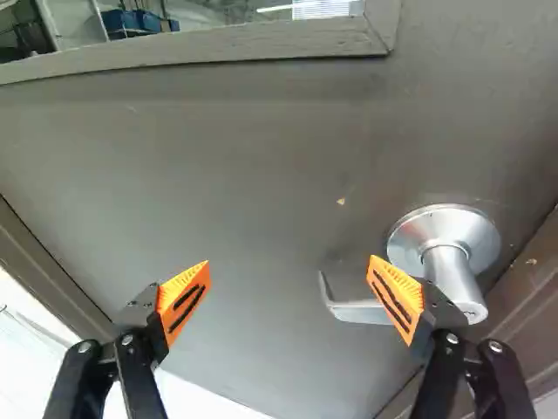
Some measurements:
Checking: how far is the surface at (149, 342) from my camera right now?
10.9 centimeters.
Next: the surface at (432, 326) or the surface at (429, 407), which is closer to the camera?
The surface at (429, 407).
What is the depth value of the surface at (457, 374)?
8.7 centimeters.
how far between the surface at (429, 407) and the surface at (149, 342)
13.2 centimeters.
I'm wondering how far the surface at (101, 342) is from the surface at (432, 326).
106.6 centimeters.
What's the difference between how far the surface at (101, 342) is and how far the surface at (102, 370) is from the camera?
63.9 centimeters.
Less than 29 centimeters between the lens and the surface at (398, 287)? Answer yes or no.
Yes.
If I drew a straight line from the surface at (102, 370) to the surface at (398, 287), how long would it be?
17.3 centimeters.
